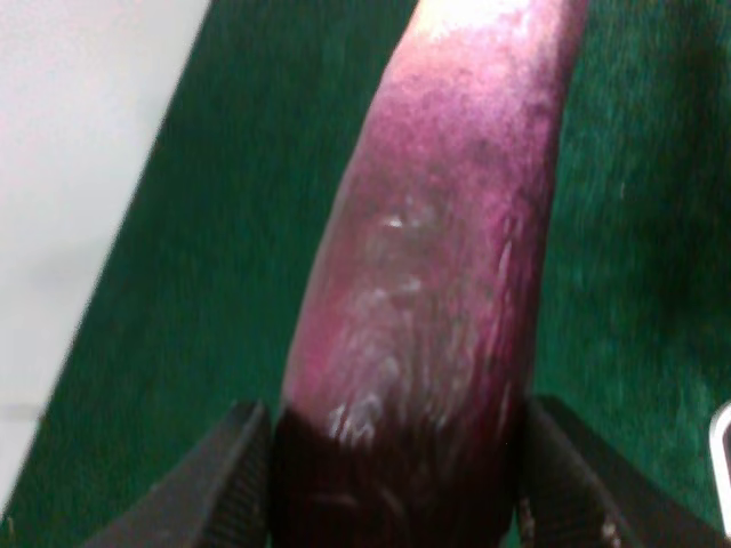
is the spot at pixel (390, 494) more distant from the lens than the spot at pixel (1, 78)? no
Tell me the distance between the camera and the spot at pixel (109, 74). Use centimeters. 43.3 cm
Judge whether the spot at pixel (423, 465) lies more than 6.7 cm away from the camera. yes
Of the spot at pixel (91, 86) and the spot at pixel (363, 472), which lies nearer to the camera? the spot at pixel (363, 472)
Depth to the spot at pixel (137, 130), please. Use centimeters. 43.6 cm
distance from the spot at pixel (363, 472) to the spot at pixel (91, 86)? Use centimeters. 40.1 cm
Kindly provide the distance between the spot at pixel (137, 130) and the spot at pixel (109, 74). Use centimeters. 3.8 cm
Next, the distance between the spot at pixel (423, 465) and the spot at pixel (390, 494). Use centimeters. 0.6 cm
